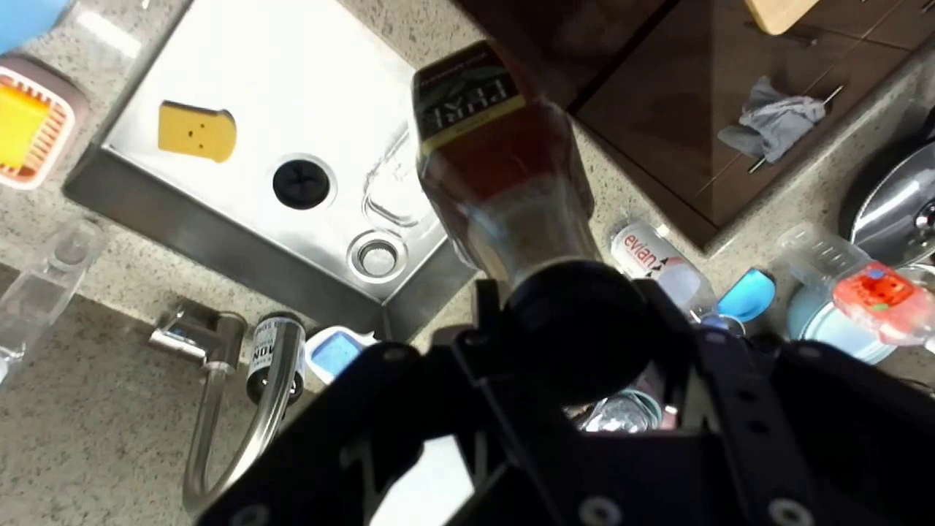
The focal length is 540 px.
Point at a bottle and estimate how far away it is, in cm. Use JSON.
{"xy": [878, 298], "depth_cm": 83.3}
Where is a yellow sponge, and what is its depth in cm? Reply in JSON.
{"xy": [24, 110], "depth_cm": 55.8}
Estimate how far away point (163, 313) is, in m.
0.712
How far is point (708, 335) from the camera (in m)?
0.128
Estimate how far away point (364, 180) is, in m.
0.905
